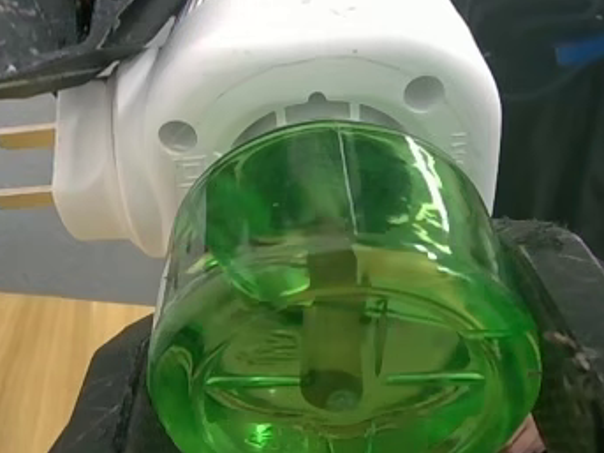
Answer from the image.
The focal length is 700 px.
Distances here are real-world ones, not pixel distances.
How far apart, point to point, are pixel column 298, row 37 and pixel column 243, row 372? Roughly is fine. 0.04 metres
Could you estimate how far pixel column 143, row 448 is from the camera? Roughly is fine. 0.07 metres
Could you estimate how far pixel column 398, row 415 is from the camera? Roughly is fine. 0.08 metres
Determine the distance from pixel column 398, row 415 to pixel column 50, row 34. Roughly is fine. 0.07 metres
